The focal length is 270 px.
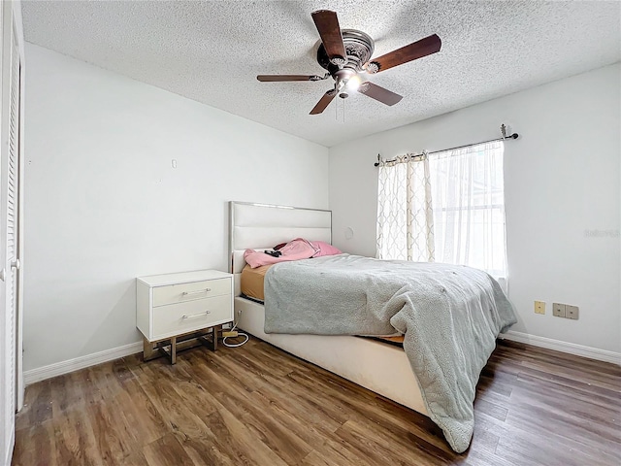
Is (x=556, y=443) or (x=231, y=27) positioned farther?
(x=231, y=27)

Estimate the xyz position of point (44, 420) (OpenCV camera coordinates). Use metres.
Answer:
(-1.47, 1.04, 1.51)

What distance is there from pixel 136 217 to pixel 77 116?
2.82ft

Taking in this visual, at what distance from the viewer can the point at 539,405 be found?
1.63m

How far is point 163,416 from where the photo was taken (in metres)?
1.54

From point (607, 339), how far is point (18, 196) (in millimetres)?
4278

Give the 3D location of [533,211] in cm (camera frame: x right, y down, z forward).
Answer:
(206, -20, 253)

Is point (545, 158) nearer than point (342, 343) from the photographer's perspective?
No

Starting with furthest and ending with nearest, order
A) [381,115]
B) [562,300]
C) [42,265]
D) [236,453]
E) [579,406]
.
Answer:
[381,115] → [562,300] → [42,265] → [579,406] → [236,453]

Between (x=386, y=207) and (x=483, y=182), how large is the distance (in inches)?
42.8

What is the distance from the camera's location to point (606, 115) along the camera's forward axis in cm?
219

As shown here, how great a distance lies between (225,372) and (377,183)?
281 cm

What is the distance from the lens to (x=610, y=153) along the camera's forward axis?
218 cm

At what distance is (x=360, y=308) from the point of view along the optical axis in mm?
1816

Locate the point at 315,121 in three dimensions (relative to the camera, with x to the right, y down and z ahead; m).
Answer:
(0.06, -1.33, 3.28)

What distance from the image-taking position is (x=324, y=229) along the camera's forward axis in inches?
162

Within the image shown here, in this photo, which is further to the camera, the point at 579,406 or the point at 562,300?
the point at 562,300

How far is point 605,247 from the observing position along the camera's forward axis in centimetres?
220

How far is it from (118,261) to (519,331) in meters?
3.65

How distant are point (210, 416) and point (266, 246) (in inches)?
77.1

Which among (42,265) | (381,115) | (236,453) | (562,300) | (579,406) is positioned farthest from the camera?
(381,115)

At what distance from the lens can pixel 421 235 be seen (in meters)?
3.20

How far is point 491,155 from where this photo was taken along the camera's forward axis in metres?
2.75
